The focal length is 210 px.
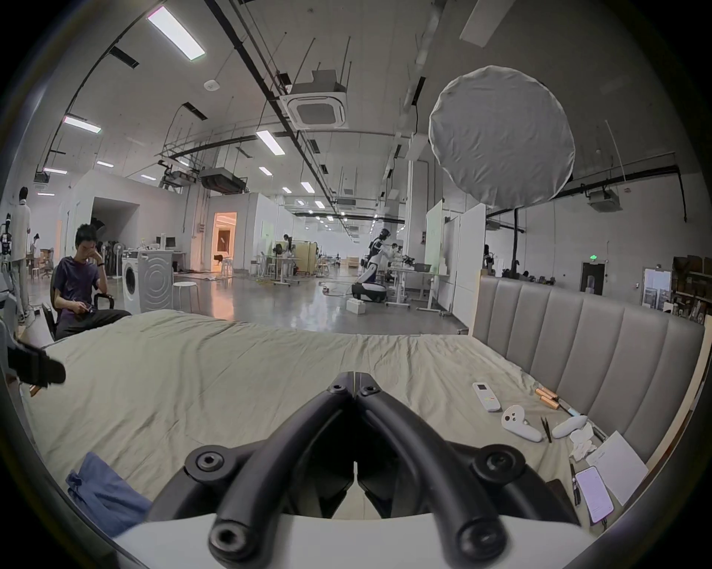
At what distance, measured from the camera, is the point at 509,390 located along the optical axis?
20.40 inches

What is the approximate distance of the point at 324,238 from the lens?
23.650 feet

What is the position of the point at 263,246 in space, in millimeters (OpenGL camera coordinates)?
(-3304, 1372, -6944)

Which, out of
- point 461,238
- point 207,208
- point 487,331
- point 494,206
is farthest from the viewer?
point 207,208

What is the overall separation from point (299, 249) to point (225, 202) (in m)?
3.367

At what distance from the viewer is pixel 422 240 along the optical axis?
5.656 m

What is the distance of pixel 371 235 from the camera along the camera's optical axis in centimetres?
711.1

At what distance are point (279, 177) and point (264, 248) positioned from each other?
110.83 inches

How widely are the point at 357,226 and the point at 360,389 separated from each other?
7346 millimetres

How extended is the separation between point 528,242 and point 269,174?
1052.9 centimetres

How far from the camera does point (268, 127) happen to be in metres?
3.948

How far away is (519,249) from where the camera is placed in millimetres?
6970

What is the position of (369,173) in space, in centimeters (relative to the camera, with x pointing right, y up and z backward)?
(49.6, 415.2, -710.1)

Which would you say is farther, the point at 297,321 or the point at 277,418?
the point at 297,321

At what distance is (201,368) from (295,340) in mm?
431

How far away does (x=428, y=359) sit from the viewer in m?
0.786

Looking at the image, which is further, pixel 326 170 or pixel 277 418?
pixel 326 170

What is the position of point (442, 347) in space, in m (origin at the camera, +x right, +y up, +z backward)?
(0.404, -0.291, -0.906)

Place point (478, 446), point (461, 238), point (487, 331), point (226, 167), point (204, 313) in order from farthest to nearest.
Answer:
point (226, 167)
point (461, 238)
point (204, 313)
point (487, 331)
point (478, 446)

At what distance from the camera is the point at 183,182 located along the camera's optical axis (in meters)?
5.098

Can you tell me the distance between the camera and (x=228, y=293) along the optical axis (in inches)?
157.75

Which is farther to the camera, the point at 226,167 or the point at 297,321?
the point at 226,167

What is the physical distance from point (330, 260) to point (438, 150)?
6.110 m
